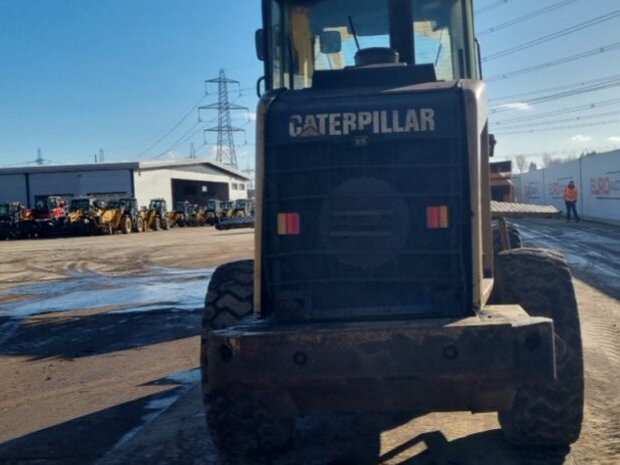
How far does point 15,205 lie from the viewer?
42340mm

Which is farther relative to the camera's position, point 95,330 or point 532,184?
point 532,184

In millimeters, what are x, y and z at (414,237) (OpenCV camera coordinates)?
(642, 34, 4312)

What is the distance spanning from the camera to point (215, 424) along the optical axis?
460 centimetres

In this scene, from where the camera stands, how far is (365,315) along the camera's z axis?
4295 millimetres

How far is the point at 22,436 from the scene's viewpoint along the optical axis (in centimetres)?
551

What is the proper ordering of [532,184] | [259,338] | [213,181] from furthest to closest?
[213,181], [532,184], [259,338]

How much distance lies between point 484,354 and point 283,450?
172cm

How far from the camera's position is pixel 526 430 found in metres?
4.34

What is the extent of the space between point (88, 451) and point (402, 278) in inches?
101

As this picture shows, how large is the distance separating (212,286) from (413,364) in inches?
78.1

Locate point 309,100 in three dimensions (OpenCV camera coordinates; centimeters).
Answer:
(-1, -84, 450)

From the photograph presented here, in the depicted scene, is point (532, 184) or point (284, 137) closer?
point (284, 137)

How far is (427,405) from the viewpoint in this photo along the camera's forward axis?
3.99 metres

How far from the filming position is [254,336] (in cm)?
379

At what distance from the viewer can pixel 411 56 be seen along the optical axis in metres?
5.36

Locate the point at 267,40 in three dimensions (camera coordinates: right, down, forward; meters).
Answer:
(-0.35, -1.57, 5.79)

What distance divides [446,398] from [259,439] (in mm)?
1333

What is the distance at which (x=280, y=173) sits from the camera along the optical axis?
14.7 ft

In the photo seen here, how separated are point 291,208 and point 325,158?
15.1 inches

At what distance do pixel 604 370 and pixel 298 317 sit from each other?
11.2ft

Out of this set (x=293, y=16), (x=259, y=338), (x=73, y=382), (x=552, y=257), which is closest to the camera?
(x=259, y=338)
